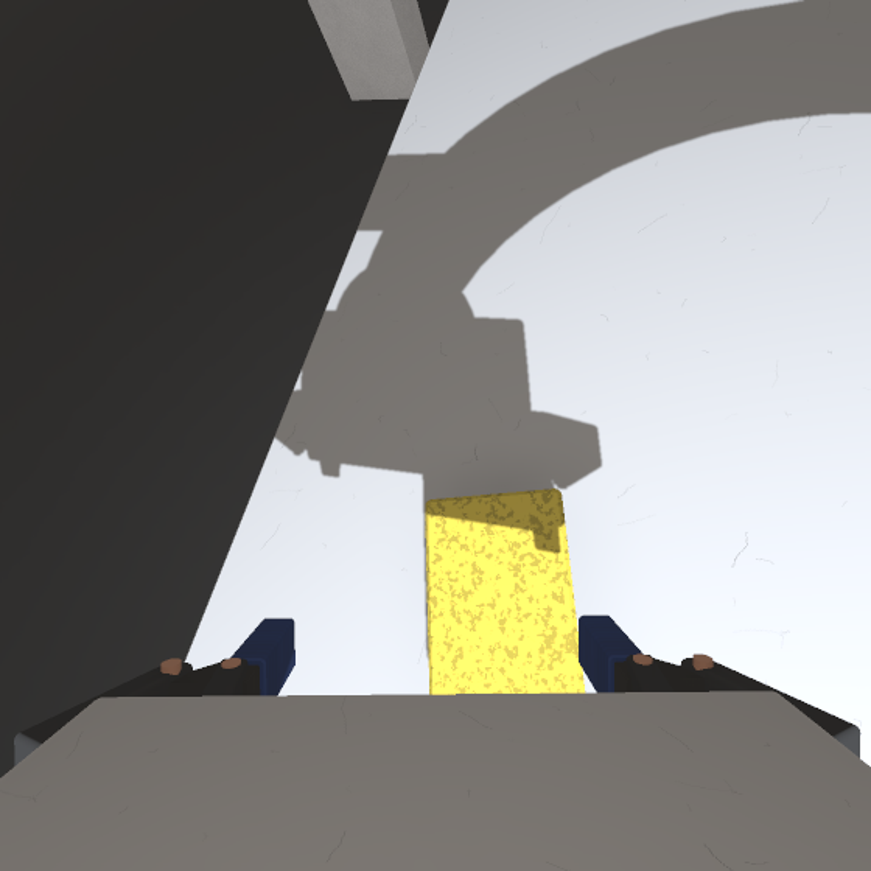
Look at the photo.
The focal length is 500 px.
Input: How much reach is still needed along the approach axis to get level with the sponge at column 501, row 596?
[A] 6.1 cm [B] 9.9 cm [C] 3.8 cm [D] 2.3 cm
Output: A
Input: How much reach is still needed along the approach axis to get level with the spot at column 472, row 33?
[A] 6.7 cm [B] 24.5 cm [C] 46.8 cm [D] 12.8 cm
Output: B
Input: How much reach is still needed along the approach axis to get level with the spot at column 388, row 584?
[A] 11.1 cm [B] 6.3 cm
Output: A
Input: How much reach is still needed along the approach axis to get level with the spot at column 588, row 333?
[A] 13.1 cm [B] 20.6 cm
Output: A
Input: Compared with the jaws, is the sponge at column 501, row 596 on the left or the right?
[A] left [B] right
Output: B
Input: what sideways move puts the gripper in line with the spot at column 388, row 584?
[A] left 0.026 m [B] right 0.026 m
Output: A
